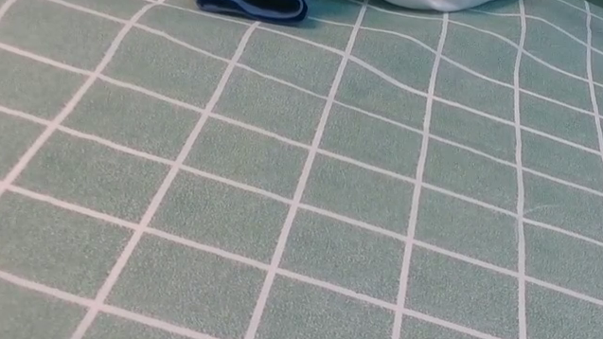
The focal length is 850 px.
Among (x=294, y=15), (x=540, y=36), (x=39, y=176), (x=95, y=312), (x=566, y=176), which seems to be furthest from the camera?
(x=540, y=36)

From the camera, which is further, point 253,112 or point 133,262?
point 253,112

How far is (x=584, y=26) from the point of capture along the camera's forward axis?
55.2 cm

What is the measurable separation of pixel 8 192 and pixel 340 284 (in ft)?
0.392

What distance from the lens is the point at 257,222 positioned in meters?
0.329

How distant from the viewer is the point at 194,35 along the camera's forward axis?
420mm

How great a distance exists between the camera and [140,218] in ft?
1.037

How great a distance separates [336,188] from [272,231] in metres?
0.042

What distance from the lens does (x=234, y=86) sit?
0.395 m

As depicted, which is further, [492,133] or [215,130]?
[492,133]

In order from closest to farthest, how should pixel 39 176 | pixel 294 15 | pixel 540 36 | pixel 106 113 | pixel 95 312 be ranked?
1. pixel 95 312
2. pixel 39 176
3. pixel 106 113
4. pixel 294 15
5. pixel 540 36

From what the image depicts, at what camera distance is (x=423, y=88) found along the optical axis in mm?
439

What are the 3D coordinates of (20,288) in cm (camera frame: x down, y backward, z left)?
(3.7, -27.9, 8.7)

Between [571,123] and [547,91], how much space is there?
0.030 meters

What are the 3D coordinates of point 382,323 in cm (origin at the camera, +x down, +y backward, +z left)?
(5.5, -30.3, -2.9)

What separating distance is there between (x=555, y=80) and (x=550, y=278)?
0.176m

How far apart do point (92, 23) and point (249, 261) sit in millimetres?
156

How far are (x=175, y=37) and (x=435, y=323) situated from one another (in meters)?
0.192

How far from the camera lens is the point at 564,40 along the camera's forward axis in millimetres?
530

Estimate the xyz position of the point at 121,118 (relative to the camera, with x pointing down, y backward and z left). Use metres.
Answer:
(-0.020, -0.358, 0.072)

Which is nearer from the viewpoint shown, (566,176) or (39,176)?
(39,176)

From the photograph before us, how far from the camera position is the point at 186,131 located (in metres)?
0.362

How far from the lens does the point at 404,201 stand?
1.187 ft
